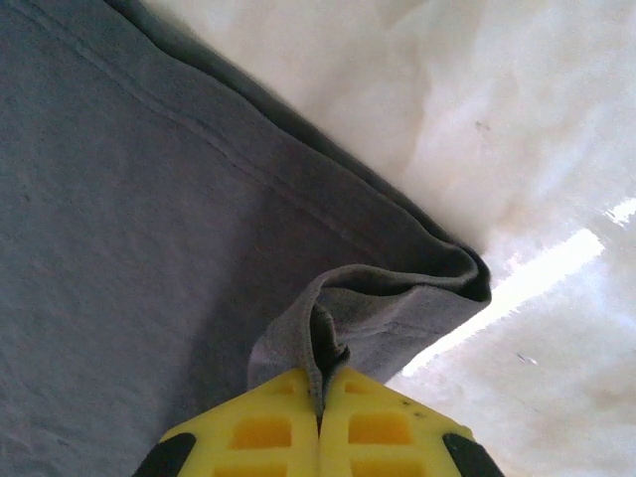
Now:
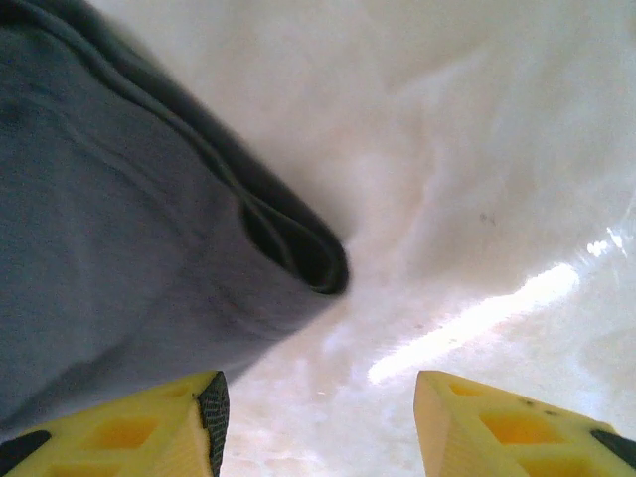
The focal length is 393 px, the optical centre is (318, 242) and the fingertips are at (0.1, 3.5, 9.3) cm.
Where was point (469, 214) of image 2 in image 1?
[467, 125]
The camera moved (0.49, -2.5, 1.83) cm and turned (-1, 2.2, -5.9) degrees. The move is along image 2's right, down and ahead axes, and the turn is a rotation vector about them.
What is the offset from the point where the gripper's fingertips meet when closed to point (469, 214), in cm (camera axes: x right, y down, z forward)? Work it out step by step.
Same point in image 1: (467, 125)
Lens distortion: small
Corrected for the turn = (467, 125) rotated by (1, -2.2, 5.9) degrees = (462, 134)
Shift in y = 134 - 214 = -80 px
Pixels from centre = 134 - 242 = -108 px
Depth = (focal length · move down - pixels from centre · move ahead) / shift = (393 · (-2.5) - (-108) · 1.83) / (-80) = (-982.5 - (-197.64)) / (-80) = -784.86 / (-80) = 9.8 cm
Right of the camera = (x - centre x) · depth / focal length = (469 - 318) · 9.8 / 393 = 3.8 cm
Down from the camera = (y - centre y) · depth / focal length = (214 - 242) · 9.8 / 393 = -0.7 cm
From the fingertips = (right, down, depth) - fingertips = (3.8, -0.7, 9.8) - (0.1, 3.5, 9.3) = (3.7, -4.2, 0.5) cm
Would closing now pinch that exact spot? no
